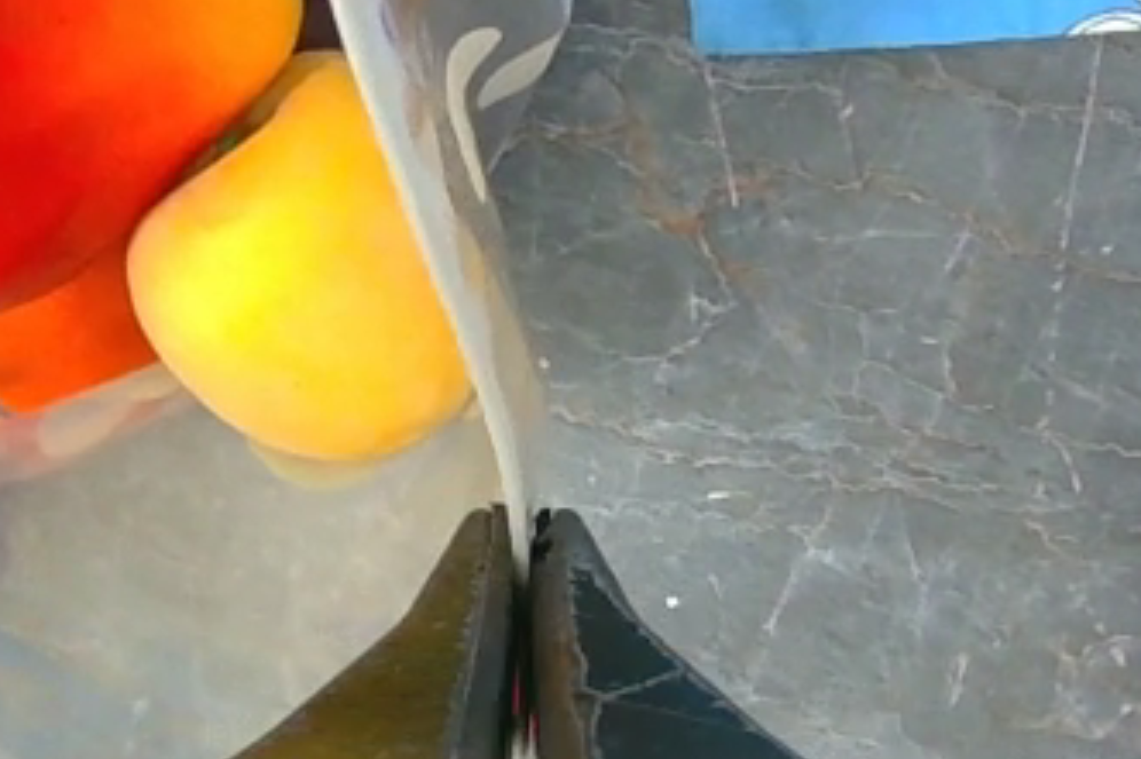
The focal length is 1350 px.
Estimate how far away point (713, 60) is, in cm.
30.1
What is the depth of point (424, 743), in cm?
8.4
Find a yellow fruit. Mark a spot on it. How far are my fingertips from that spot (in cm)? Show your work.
Where the fingertips would meet: pixel (522, 527), depth ≈ 14.9 cm
Yellow fruit: pixel (276, 276), depth ≈ 18.9 cm
Forward = object depth - fingertip depth = 18.9 - 14.9 = 4.0 cm
Right of the fingertips ≈ -3.5 cm
Down from the fingertips ≈ -3.1 cm
Total distance = √(forward² + right² + down²) = √(4.0² + (-3.5)² + (-3.1)²) = 6.2 cm
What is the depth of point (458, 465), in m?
0.322
